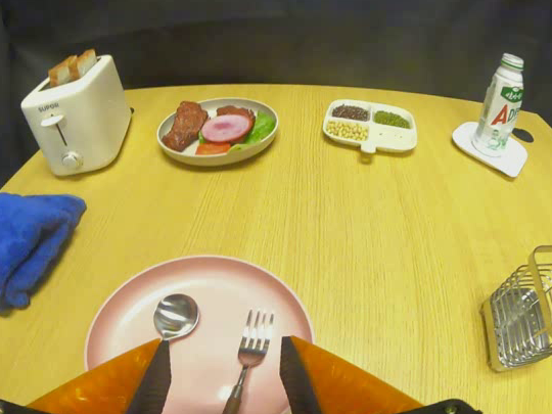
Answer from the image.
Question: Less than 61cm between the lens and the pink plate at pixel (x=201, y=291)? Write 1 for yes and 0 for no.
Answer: 1

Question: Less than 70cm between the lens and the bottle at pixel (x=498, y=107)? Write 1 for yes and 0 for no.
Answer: 1

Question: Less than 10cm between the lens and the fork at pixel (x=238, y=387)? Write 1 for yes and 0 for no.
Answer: 0

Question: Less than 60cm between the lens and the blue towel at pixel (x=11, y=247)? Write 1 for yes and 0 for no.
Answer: 1

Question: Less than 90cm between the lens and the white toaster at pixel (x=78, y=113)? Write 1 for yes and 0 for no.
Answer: 1

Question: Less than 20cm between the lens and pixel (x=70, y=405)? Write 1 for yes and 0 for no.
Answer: 1

